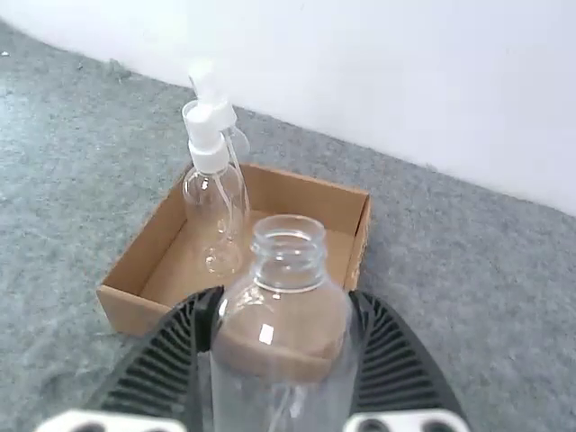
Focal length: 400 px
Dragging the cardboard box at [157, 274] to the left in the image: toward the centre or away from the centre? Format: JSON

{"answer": "away from the centre"}

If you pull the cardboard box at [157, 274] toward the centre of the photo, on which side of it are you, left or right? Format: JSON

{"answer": "right"}

